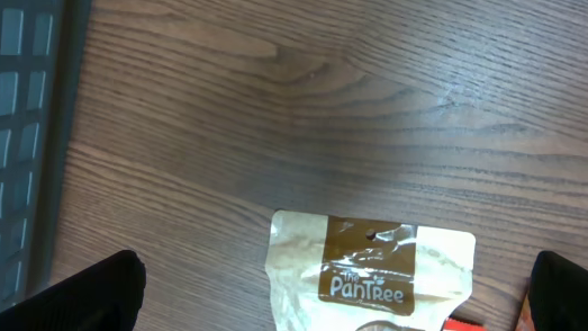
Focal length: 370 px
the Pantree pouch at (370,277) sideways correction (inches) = right by 1.2
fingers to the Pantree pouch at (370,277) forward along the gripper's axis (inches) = 5.1
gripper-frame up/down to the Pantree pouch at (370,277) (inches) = down by 5.4
